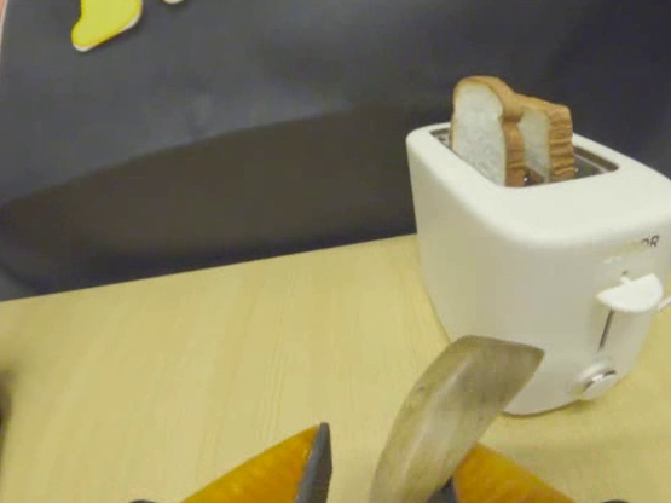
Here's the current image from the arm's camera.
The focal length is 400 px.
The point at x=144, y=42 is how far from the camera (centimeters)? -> 34.3 cm
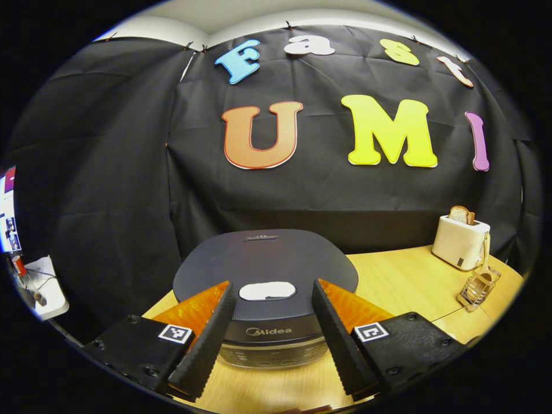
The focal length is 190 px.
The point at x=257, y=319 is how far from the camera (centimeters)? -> 11.9 cm
